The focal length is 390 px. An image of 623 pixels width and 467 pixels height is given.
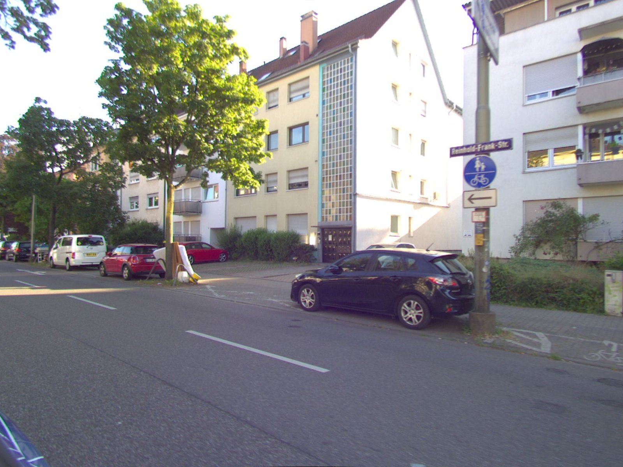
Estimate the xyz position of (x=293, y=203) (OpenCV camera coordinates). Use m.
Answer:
(-1.17, -1.82, 24.41)

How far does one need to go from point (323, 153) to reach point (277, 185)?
4267mm

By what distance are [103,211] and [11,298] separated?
44.4ft

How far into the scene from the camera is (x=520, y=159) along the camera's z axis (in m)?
16.4

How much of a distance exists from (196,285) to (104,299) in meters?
3.97

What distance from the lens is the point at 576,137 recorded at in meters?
15.2

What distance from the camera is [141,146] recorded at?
1395 centimetres

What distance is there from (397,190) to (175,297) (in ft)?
57.0

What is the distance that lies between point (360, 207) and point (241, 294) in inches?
440

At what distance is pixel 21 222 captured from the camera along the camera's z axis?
37.2 metres

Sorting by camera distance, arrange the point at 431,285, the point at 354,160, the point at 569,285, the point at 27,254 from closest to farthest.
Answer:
the point at 431,285
the point at 569,285
the point at 354,160
the point at 27,254

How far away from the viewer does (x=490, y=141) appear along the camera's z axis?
17269mm

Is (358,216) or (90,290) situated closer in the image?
(90,290)

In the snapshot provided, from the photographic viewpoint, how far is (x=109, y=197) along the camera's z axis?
74.2 ft

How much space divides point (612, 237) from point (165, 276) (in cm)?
1662

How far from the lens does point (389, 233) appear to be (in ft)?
78.0

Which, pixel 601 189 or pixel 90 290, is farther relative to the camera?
pixel 601 189

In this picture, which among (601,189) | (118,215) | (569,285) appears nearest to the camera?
(569,285)

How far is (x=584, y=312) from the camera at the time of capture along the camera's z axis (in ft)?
28.2

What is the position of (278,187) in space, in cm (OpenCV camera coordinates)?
(-211, -293, 2530)

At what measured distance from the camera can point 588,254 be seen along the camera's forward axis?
14204 millimetres

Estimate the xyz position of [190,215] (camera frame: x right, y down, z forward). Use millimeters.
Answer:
(-9830, -1453, 31671)

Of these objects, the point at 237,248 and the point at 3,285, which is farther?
the point at 237,248
